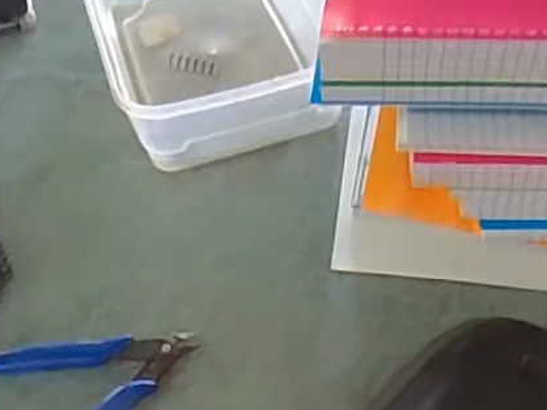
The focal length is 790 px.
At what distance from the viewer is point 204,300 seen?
0.445 m

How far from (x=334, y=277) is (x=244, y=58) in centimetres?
19.4

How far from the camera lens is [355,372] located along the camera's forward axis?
41.6 cm

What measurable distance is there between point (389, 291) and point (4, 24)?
379 mm

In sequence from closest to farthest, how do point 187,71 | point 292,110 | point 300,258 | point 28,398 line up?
point 28,398 → point 300,258 → point 292,110 → point 187,71

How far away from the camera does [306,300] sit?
0.445 metres

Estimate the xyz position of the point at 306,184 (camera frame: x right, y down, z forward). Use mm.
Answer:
(21, -13, 500)

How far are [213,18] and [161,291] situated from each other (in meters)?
0.244

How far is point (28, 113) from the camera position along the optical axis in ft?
1.821

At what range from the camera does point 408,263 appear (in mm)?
459

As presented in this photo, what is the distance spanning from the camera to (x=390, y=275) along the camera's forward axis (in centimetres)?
45.7

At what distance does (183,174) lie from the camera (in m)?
0.510

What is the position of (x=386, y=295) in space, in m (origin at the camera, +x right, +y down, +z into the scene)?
(0.063, 0.050, 0.448)

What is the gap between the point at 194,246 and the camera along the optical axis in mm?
469

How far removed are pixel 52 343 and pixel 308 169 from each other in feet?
0.624

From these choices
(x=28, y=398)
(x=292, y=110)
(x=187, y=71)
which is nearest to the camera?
(x=28, y=398)

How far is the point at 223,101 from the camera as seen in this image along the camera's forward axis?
0.445 metres

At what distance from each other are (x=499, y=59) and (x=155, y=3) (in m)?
0.322

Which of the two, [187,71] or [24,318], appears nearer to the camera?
[24,318]

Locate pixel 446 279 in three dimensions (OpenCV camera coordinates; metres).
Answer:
(0.097, 0.042, 0.452)

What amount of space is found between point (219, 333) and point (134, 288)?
0.059 metres

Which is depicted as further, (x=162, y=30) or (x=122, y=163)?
(x=162, y=30)
